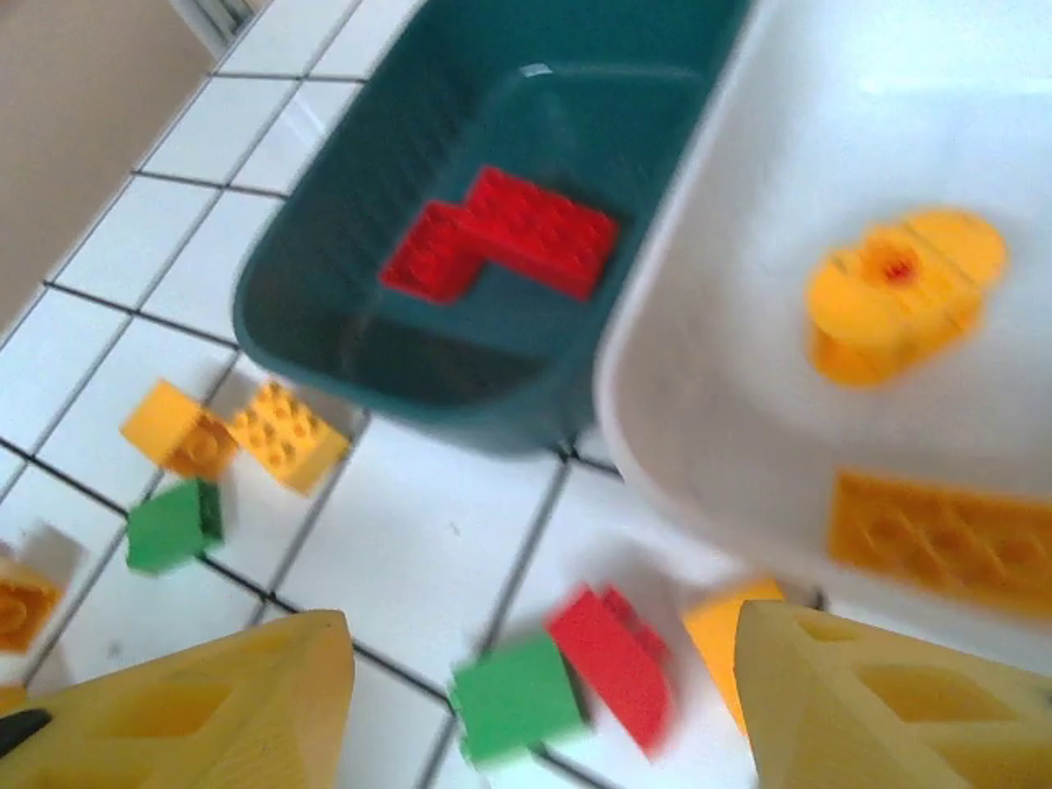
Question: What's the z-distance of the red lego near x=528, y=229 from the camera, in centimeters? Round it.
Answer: Roughly 27 centimeters.

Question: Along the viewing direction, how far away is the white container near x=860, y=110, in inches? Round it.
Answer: Roughly 11 inches.

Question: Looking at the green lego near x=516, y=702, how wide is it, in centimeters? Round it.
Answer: Roughly 4 centimeters.

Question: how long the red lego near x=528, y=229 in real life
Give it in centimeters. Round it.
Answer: Roughly 6 centimeters.

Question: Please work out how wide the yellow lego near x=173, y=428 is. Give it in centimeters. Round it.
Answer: Roughly 3 centimeters.

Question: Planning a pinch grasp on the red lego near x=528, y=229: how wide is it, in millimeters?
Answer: Roughly 36 millimeters.

